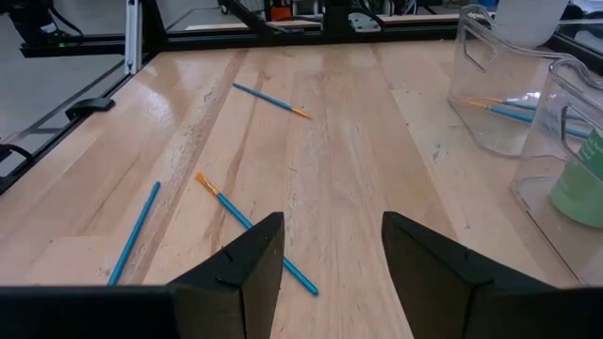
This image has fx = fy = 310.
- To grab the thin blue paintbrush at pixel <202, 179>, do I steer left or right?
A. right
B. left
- B.
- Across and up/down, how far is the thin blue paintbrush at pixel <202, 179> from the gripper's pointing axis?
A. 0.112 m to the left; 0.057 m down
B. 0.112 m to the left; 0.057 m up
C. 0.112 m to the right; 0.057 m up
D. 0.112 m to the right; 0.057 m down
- A.
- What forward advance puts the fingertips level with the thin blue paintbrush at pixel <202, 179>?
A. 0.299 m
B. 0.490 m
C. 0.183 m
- C.
